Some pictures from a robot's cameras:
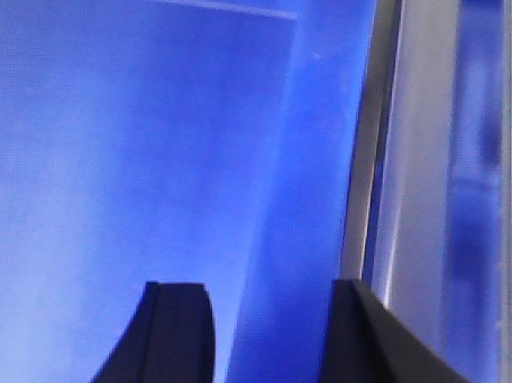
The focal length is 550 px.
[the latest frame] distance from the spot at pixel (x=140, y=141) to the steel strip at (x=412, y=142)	14.5cm
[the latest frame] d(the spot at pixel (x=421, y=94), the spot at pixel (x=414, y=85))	0.6cm
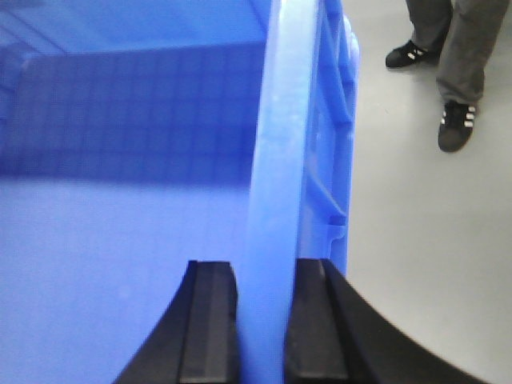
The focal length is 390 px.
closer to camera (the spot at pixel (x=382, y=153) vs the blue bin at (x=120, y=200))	The blue bin at (x=120, y=200)
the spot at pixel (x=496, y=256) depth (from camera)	117.3cm
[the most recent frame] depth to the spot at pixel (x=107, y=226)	31.4cm
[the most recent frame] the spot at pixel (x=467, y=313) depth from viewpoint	113.7cm
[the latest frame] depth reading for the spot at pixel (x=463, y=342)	111.3cm
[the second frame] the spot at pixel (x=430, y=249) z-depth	124.3cm
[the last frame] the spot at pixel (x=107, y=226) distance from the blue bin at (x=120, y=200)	2.4cm
